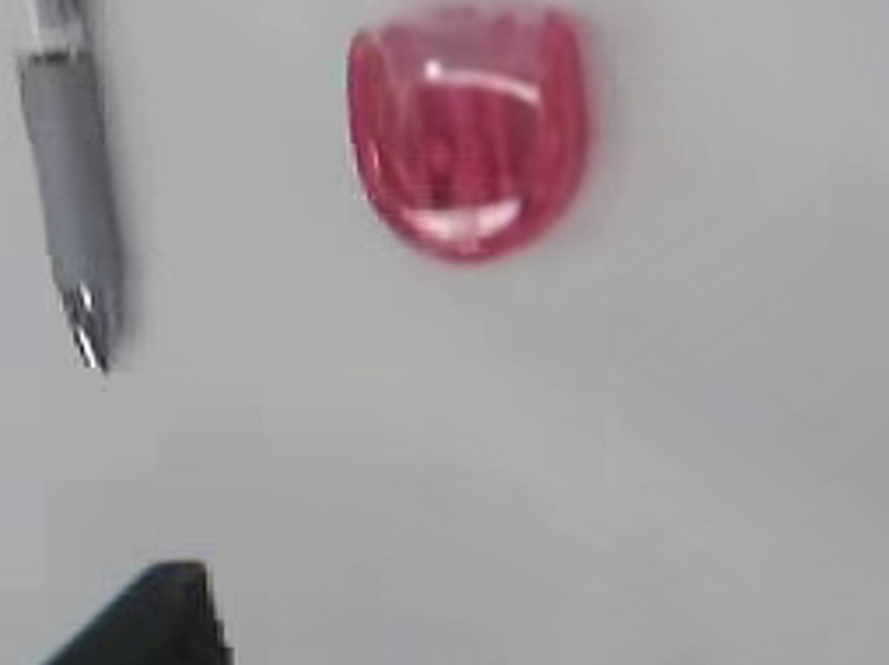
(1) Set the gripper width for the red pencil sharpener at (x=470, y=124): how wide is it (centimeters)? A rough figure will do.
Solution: 4 cm
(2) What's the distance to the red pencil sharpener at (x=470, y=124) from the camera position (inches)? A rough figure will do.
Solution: 11 in
